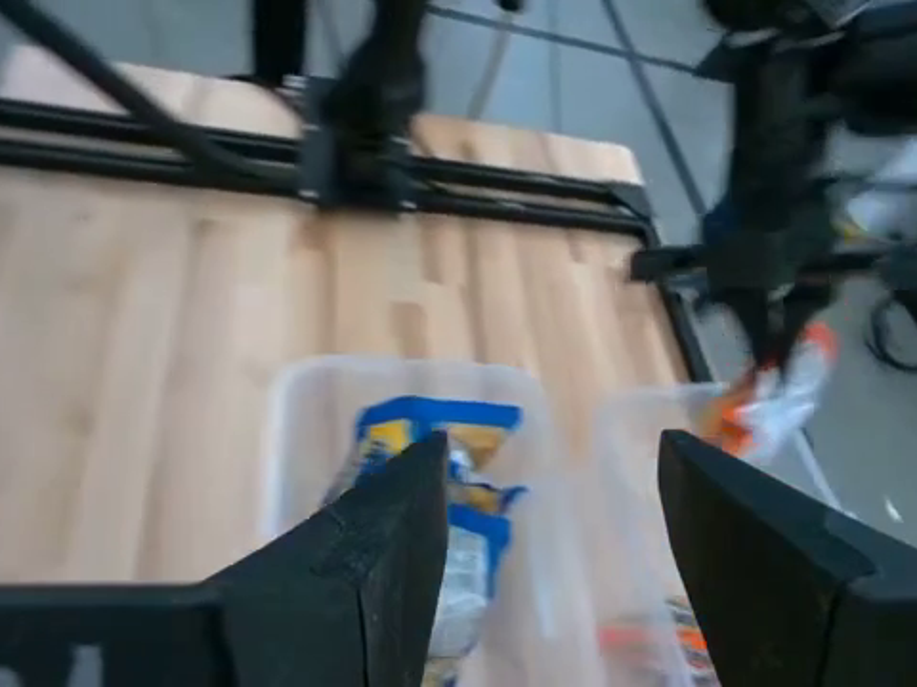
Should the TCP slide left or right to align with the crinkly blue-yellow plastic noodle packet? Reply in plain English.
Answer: Left, that's it.
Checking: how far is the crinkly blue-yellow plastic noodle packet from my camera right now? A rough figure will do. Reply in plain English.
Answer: 43 centimeters.
